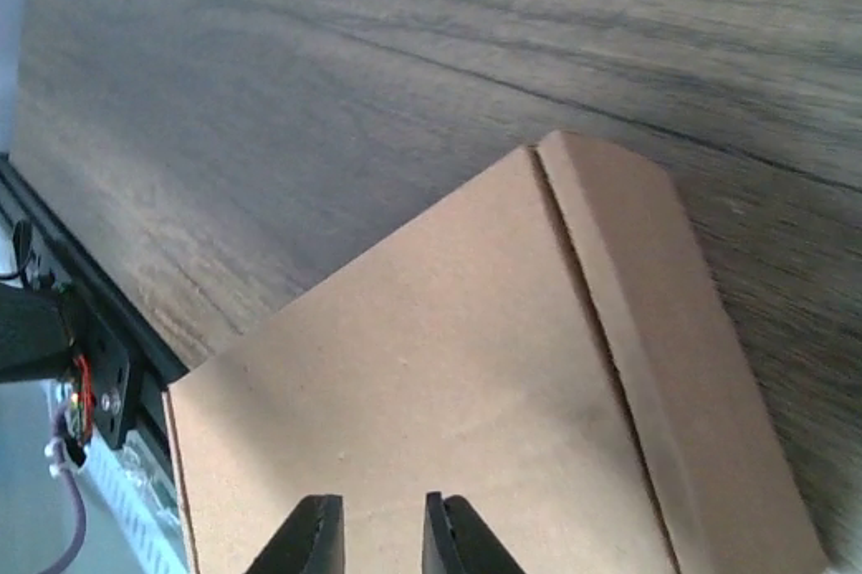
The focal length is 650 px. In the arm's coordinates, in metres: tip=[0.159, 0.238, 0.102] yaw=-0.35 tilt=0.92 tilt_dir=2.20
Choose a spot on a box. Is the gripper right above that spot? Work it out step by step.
Box: pixel (528, 353)
Spot straight below the gripper: (537, 484)
Gap right in the image ≈ -0.002 m
Gap up in the image ≈ 0.025 m
Image right, in the arm's axes = (cos(yaw), sin(yaw)) = (cos(-0.35), sin(-0.35)) = (0.939, -0.343)
Image up, in the arm's axes = (-sin(yaw), cos(yaw)) = (0.343, 0.939)
Move = gap right · image right + gap up · image up = -0.002 · (0.939, -0.343) + 0.025 · (0.343, 0.939) = (0.007, 0.024) m
Target = tip + move = (0.159, 0.238) + (0.007, 0.024) = (0.166, 0.262) m
Length of the move = √(0.007² + 0.024²) = 0.025 m
Lined up (within 0.02 m)? 0.025 ≥ 0.02, so no
